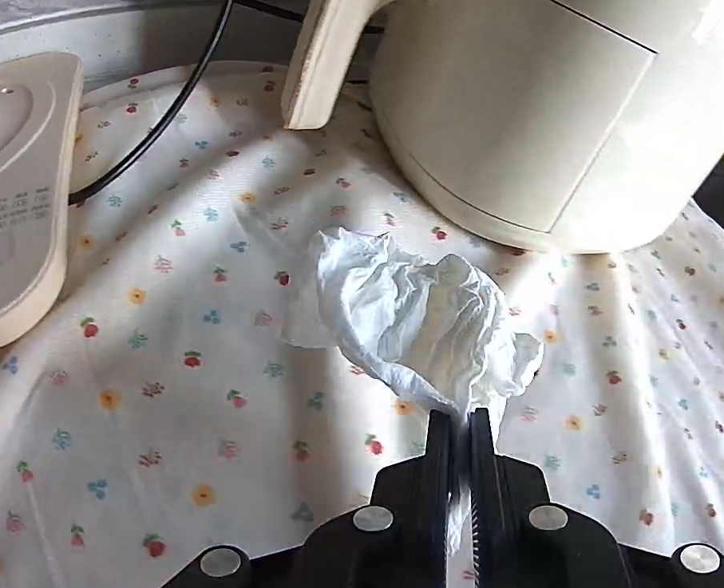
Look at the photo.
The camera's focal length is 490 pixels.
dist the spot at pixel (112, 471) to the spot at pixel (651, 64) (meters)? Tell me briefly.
roughly 0.263 m
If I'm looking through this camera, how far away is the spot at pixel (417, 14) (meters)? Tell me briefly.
0.228 m, roughly.
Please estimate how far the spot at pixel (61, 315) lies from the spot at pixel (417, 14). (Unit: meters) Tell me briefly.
approx 0.221 m
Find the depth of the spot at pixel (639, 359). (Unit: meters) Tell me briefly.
That's 0.230 m.
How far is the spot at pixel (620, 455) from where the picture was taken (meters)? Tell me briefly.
Its depth is about 0.192 m.
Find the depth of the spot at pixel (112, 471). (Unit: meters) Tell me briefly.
0.150 m from the camera.
